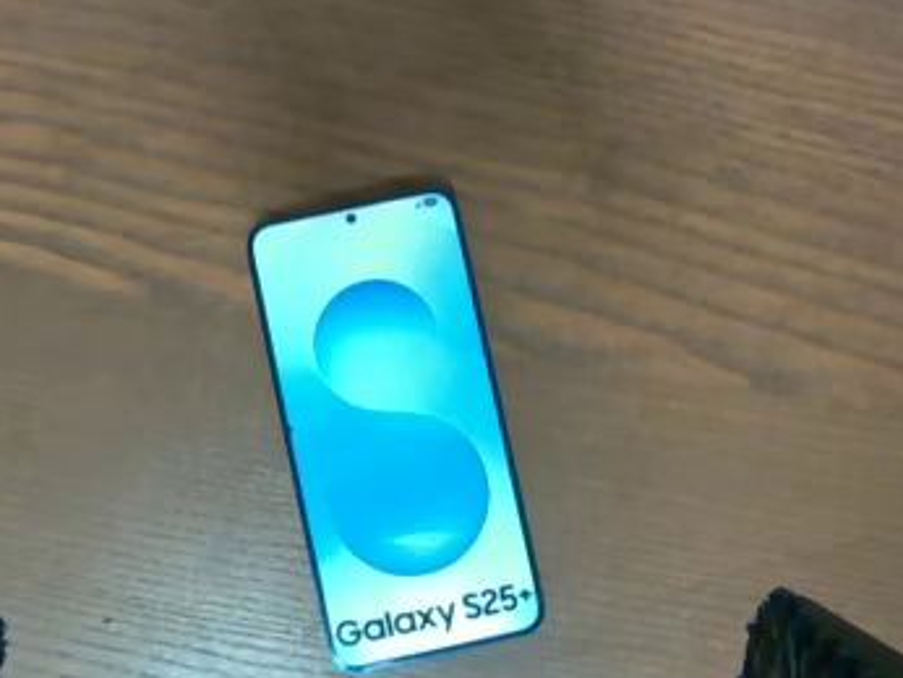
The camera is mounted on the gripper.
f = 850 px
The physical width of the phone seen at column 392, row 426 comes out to 7 centimeters.
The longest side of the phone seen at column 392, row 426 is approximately 16 centimeters.
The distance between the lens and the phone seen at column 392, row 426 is 29 centimeters.
